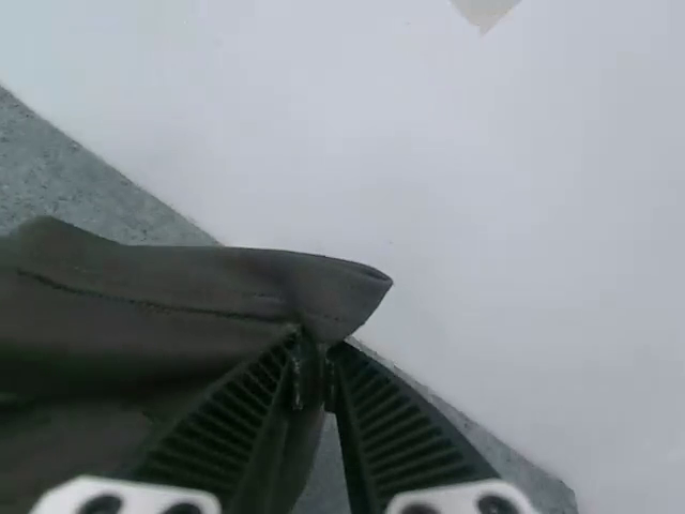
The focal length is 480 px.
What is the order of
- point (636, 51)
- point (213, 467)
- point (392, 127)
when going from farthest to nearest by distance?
point (392, 127) > point (636, 51) > point (213, 467)

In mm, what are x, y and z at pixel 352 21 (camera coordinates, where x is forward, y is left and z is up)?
(381, -11, 181)

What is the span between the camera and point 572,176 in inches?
15.83

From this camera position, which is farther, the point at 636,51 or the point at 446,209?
the point at 446,209

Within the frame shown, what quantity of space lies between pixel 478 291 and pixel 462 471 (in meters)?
0.44

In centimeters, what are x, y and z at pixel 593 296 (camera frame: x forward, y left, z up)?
(46.2, -24.1, -4.1)

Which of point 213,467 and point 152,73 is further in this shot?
point 152,73

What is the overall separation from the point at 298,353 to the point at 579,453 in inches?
23.91

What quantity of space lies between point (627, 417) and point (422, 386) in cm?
22.5

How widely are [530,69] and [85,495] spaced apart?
388mm

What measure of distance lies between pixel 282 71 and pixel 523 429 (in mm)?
502

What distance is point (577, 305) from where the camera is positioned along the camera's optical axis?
47.6 cm

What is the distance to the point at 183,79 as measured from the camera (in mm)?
449

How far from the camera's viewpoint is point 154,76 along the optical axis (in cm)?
45.4

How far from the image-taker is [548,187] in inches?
16.31

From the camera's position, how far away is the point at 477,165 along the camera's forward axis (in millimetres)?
421

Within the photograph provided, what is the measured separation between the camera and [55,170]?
49.1 cm

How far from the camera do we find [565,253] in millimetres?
446

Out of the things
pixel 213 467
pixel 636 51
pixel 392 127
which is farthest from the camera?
pixel 392 127

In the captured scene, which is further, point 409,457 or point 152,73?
point 152,73

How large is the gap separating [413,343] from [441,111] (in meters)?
0.28

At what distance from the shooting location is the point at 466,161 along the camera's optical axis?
0.42 metres

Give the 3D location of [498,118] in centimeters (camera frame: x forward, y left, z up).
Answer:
(39.3, -12.8, 10.9)
